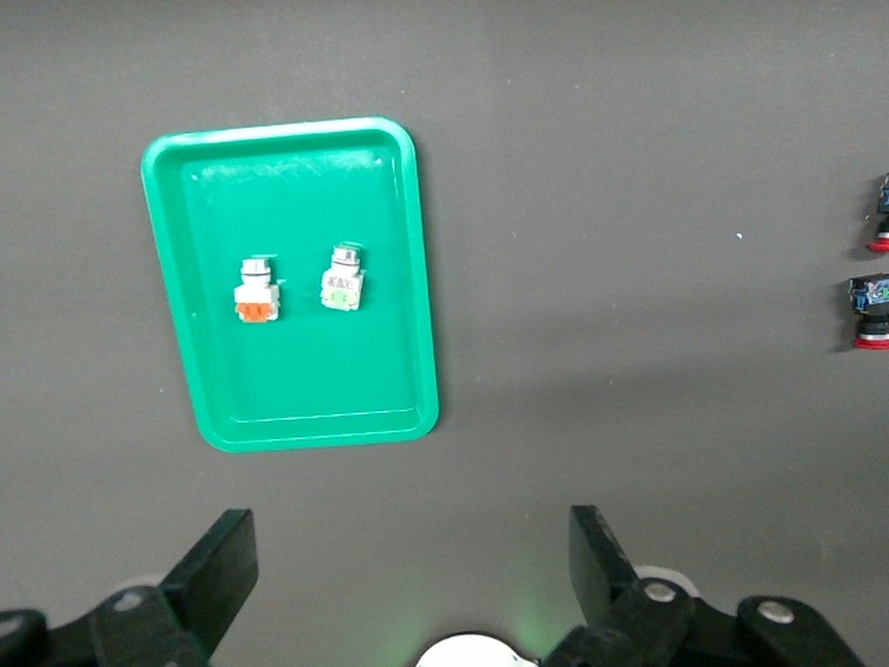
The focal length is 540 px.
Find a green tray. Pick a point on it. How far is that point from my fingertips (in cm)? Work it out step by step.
Where the fingertips would meet: at (415, 543), depth ≈ 16.4 cm
Green tray: at (322, 375), depth ≈ 59.7 cm
Forward = object depth − fingertip depth = 59.7 − 16.4 = 43.3 cm
Right of the fingertips ≈ -12.9 cm
Down from the fingertips ≈ -2.2 cm
Straight-line distance = √(forward² + right² + down²) = √(43.3² + (-12.9)² + (-2.2)²) = 45.2 cm
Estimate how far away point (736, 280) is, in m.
0.567
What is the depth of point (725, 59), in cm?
50.9
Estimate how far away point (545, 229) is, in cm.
55.3
